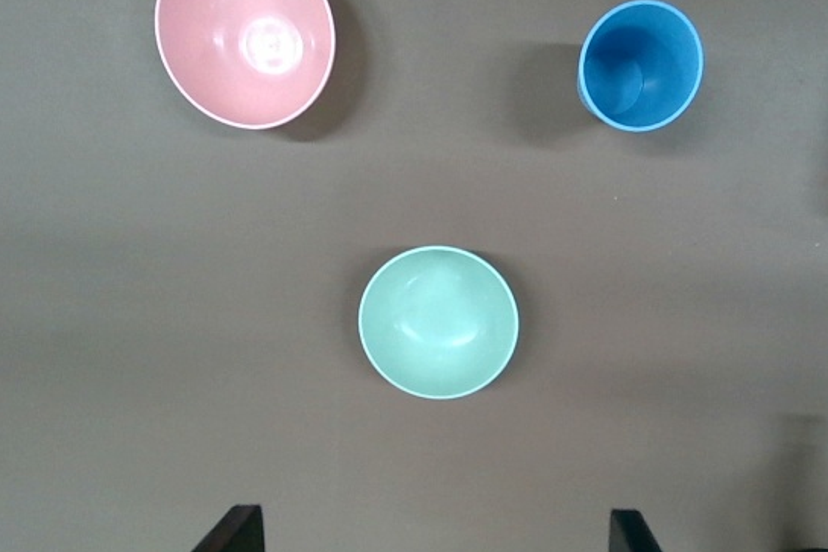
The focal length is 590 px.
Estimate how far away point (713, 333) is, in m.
0.549
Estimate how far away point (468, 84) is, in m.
0.494
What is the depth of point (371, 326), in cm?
51.3
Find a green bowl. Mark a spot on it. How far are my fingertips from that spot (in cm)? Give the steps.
Where the fingertips would meet: pixel (442, 522), depth ≈ 16.4 cm
Green bowl: pixel (439, 321), depth ≈ 54.3 cm
Ahead = object depth - fingertip depth = 54.3 - 16.4 = 37.9 cm
Right of the fingertips ≈ -2.7 cm
Down from the fingertips ≈ -4.7 cm
Total distance = √(ahead² + right² + down²) = √(37.9² + (-2.7)² + (-4.7)²) = 38.3 cm
